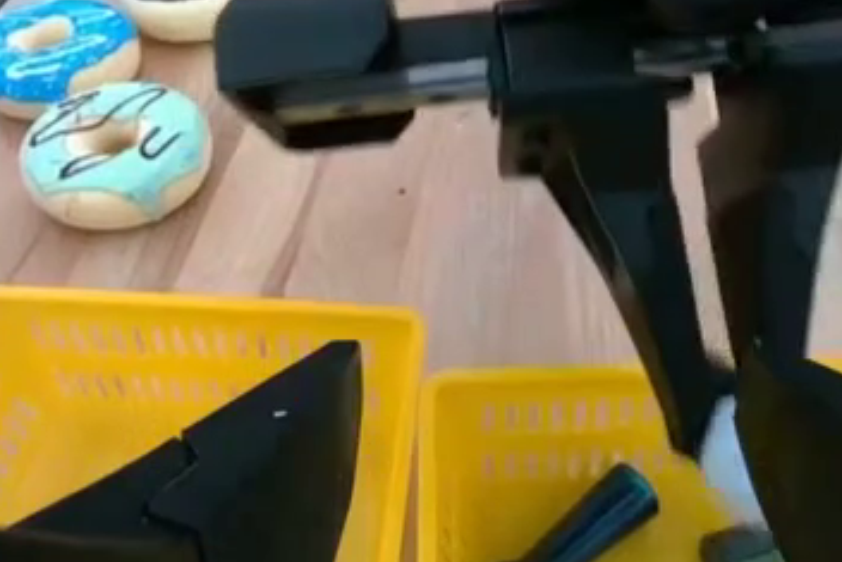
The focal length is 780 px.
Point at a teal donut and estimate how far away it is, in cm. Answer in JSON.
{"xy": [118, 142], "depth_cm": 34.3}
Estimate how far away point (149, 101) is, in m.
0.358
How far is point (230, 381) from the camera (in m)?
0.265
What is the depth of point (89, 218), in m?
0.329
